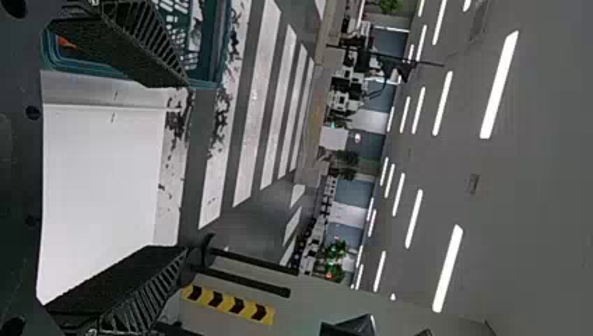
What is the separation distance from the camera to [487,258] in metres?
3.067

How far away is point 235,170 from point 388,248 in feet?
20.836

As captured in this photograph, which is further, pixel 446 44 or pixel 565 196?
pixel 446 44

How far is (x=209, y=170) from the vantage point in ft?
8.409

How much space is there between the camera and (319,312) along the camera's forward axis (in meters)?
2.587

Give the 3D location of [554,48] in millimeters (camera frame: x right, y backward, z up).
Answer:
(2308, -2691, 1060)

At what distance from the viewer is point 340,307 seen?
107.15 inches

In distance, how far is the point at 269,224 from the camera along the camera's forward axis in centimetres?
530.0

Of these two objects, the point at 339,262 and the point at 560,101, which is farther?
the point at 339,262

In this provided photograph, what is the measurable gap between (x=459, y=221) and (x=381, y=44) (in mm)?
12467

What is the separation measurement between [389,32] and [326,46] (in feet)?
31.453

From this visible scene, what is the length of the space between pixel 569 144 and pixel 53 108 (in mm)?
3001

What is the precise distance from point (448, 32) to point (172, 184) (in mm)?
7019

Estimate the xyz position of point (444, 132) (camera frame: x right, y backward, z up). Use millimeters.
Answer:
(2712, -5562, 631)

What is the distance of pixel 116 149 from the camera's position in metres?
0.518

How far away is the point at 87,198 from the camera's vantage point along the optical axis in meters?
0.477

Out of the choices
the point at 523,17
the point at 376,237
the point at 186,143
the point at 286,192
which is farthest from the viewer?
the point at 376,237

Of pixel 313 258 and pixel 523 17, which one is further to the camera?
pixel 313 258

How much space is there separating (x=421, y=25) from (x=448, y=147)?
746.0 cm

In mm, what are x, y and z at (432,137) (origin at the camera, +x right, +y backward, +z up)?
(2798, -6214, 589)

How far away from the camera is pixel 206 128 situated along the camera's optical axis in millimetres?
2373

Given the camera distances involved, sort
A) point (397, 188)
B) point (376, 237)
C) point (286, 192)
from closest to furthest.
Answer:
point (286, 192) → point (397, 188) → point (376, 237)

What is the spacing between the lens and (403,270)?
6.213 metres
